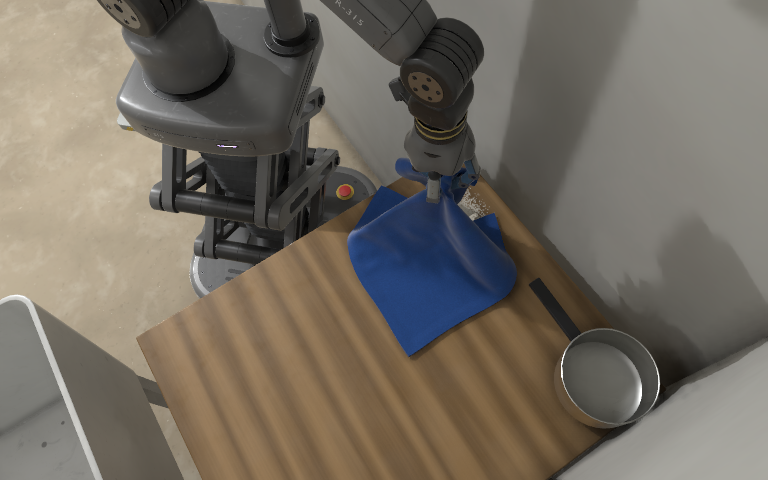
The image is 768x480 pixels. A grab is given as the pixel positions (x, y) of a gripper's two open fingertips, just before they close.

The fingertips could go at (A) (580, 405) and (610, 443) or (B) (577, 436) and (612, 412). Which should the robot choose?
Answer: B

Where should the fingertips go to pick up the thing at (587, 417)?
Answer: [[560, 419], [580, 395]]

